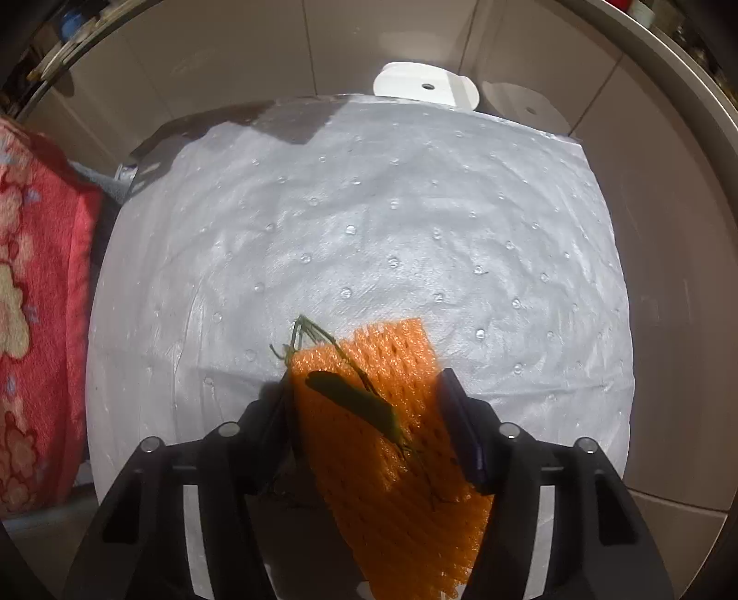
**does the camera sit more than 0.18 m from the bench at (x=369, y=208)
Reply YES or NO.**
NO

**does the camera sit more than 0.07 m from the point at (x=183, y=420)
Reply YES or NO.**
YES

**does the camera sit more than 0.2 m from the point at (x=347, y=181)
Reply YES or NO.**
NO

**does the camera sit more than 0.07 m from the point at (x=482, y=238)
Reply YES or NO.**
YES

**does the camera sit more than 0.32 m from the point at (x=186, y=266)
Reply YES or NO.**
NO

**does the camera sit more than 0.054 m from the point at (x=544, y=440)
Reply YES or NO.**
YES

